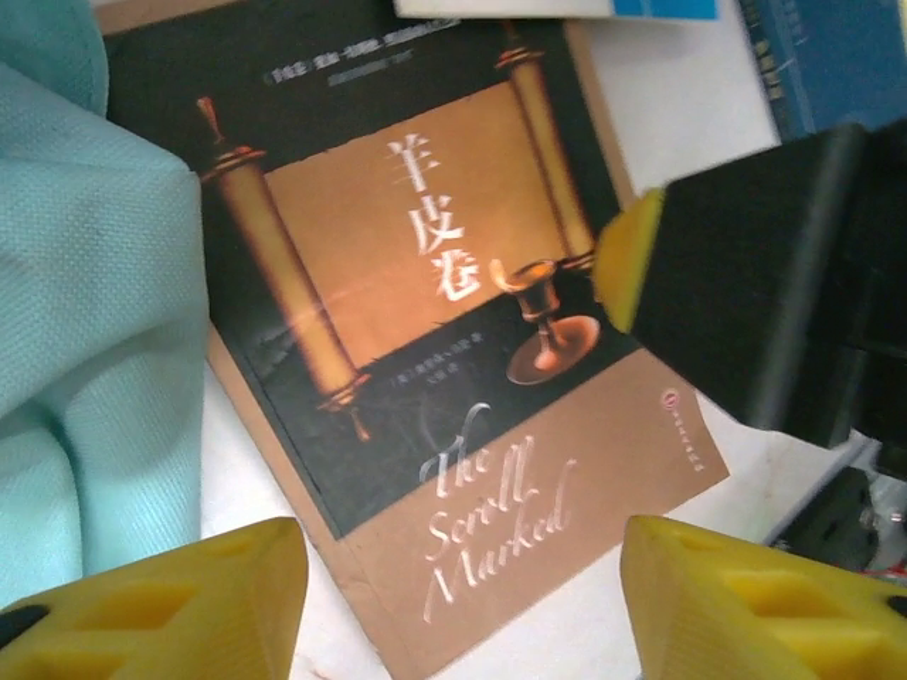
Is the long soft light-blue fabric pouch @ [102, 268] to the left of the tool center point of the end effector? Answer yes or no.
yes
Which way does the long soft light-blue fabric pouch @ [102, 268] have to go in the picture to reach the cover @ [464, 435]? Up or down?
down
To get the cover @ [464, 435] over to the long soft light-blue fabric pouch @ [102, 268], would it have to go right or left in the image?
left
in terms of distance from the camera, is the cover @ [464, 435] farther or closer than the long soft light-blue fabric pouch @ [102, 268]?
farther
